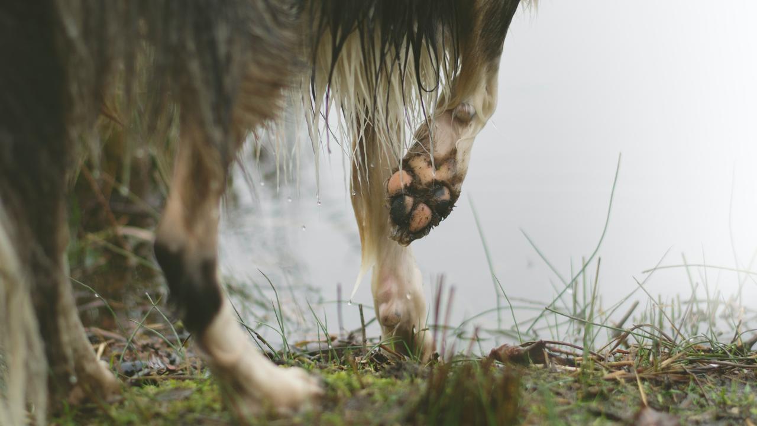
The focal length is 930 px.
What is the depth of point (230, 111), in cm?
55.3
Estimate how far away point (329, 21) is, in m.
0.653
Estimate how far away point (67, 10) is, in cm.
52.4
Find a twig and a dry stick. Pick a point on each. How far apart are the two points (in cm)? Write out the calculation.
Twig: pixel (362, 329), depth ≈ 79.8 cm
Dry stick: pixel (437, 309), depth ≈ 60.2 cm
Gap across the image ≈ 6.3 cm
Depth gap = 79.8 − 60.2 = 19.6 cm
Straight-line distance = √(gap across the image² + depth gap²) = √(6.3² + 19.6²) = 20.6 cm
